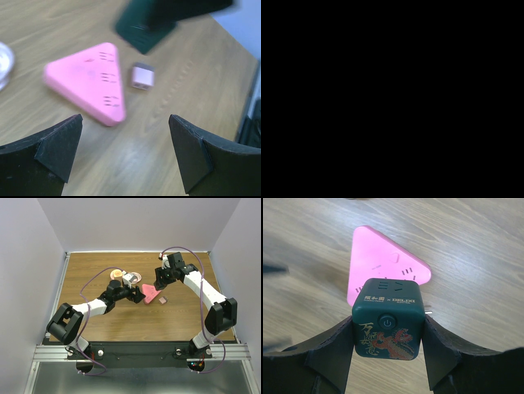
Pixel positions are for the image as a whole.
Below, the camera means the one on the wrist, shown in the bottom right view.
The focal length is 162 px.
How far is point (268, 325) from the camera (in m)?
0.367
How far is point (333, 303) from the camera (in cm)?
32.5
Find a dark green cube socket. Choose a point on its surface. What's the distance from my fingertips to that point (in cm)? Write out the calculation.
Where the fingertips would meet: at (388, 318), depth ≈ 14.9 cm
Dark green cube socket: at (387, 318), depth ≈ 12.0 cm
Ahead = object depth - fingertip depth = 12.0 - 14.9 = -2.9 cm
Right of the fingertips ≈ 0.0 cm
Down from the fingertips ≈ -0.3 cm
Distance = sqrt(ahead^2 + right^2 + down^2) = sqrt((-2.9)^2 + 0.0^2 + (-0.3)^2) = 2.9 cm
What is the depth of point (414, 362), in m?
0.328
